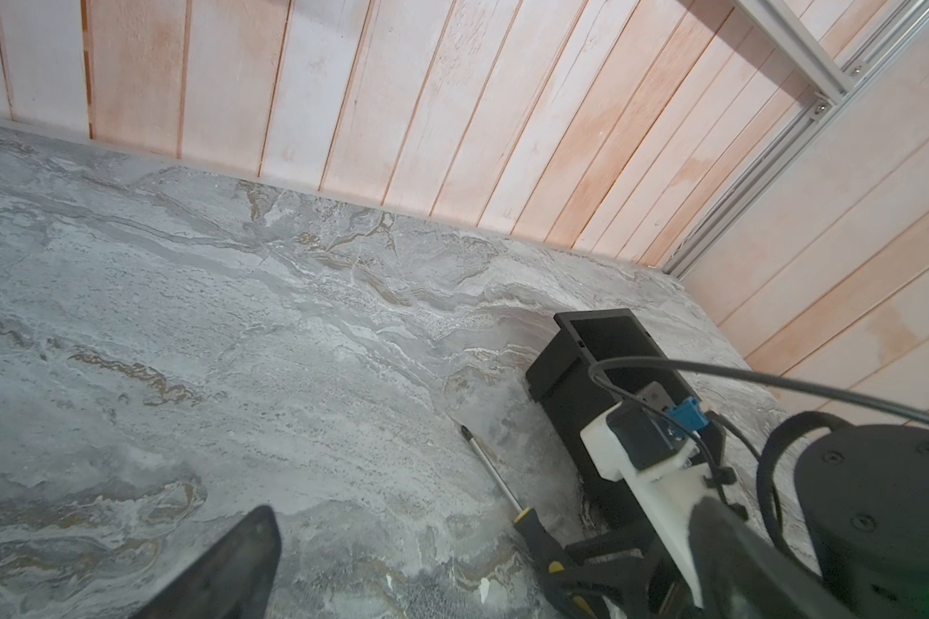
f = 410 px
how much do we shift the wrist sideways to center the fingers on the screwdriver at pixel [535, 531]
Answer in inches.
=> The side-to-side move that centers the gripper on the screwdriver at pixel [535, 531] is 1.3 in right.
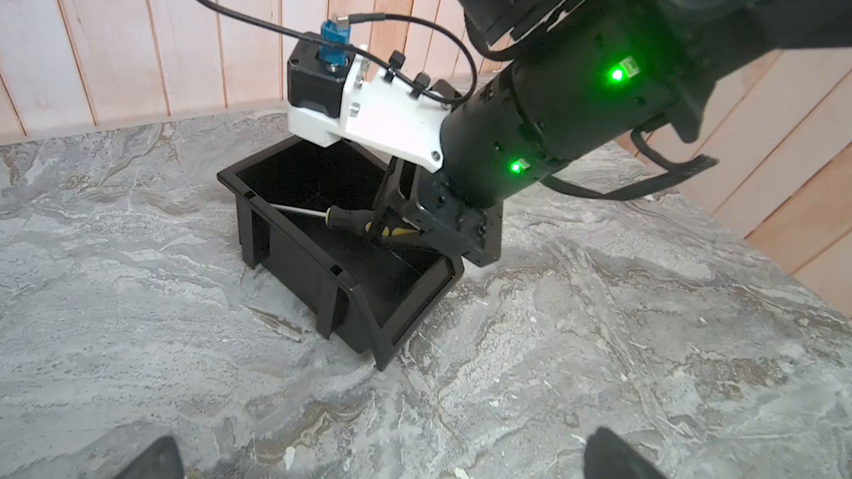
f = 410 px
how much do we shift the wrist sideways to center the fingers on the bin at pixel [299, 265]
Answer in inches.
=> The side-to-side move that centers the gripper on the bin at pixel [299, 265] is 2.6 in left.
